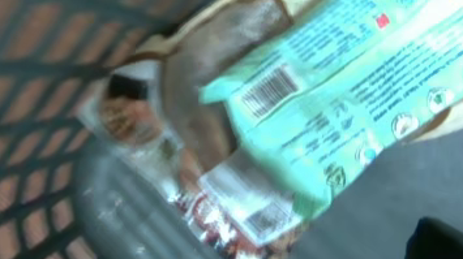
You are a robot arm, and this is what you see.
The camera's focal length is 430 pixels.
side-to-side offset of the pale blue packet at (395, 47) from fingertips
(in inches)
3.9 inches to the right
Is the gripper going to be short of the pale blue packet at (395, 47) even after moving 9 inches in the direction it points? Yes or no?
No
